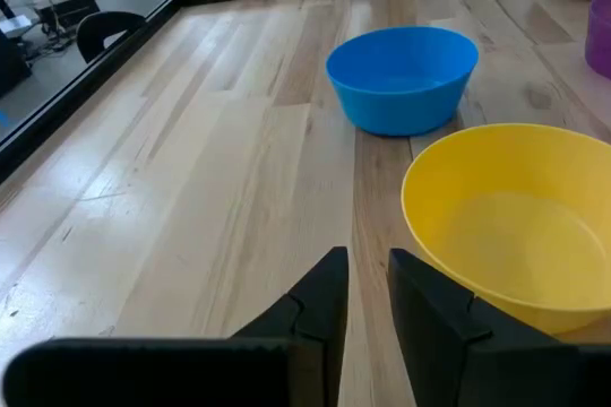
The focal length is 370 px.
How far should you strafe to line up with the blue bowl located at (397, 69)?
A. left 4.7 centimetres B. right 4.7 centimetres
B

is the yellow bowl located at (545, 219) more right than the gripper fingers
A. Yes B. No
A

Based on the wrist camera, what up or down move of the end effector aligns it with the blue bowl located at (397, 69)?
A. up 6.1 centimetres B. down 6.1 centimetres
A

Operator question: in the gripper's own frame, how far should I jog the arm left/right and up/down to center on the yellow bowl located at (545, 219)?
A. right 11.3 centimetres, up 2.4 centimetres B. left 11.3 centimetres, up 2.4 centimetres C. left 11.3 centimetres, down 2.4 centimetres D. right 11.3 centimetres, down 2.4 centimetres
D

